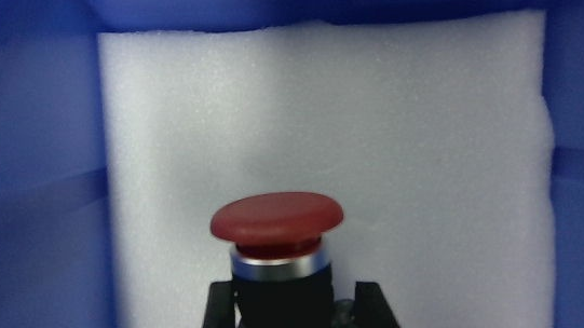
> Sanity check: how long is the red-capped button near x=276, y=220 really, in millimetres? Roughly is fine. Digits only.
39
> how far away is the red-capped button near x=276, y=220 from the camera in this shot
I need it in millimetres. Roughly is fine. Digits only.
150
